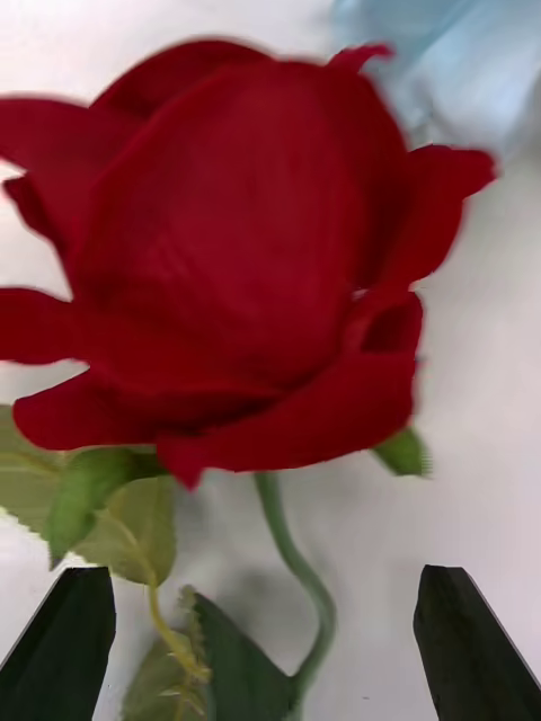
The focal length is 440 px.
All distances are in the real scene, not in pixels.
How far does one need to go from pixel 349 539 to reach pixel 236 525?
3.4 cm

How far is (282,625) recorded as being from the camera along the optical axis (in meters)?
0.128

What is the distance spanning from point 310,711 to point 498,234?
0.504 feet

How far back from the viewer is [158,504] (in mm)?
111

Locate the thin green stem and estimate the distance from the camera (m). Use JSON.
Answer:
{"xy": [295, 563], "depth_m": 0.127}

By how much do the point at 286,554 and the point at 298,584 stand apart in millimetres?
10

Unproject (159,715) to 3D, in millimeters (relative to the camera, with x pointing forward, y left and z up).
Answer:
(118, 29, -96)

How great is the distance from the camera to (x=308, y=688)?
0.130m

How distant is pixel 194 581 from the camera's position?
0.409ft

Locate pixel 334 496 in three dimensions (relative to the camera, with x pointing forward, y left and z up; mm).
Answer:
(129, -19, -40)

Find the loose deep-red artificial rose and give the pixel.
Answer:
(237, 270)

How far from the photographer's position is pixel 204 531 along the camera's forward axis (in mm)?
125

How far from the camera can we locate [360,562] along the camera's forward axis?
0.428 feet

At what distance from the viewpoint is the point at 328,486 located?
12.8 centimetres

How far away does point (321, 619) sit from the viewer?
128 millimetres

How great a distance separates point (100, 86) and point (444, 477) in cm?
14.7
